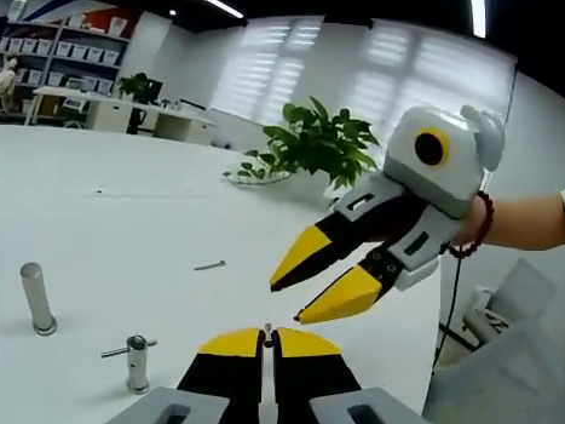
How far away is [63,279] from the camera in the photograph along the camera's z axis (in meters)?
0.188

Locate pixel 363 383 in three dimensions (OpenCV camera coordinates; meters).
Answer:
(0.095, 0.190, 0.230)

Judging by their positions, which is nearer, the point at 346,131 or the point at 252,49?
the point at 346,131

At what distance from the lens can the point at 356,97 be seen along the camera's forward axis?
2489 millimetres

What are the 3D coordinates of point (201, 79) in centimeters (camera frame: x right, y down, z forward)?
(-148.6, -251.4, 419.0)

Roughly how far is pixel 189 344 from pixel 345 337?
0.653ft

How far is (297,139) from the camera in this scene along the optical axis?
31.80 inches

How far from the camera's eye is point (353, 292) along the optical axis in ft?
0.438

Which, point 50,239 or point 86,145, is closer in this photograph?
point 50,239

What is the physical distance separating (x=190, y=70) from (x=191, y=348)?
5.478 m

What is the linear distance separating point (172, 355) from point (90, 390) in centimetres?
8.5

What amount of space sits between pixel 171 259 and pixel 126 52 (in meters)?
5.271

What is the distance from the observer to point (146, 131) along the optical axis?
376.9cm

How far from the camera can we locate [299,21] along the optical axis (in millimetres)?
2919

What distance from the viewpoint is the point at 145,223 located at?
36.2cm

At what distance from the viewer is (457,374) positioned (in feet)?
0.748

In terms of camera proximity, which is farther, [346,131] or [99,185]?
[346,131]

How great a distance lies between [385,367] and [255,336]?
263mm

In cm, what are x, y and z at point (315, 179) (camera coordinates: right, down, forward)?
(10.9, -10.6, 84.1)

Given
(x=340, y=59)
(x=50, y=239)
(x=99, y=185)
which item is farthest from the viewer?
(x=340, y=59)

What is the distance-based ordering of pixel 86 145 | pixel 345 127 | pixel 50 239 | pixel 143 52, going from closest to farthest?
pixel 50 239 → pixel 86 145 → pixel 345 127 → pixel 143 52

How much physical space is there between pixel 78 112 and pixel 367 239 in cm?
478.1

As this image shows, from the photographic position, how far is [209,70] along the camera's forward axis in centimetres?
404.6
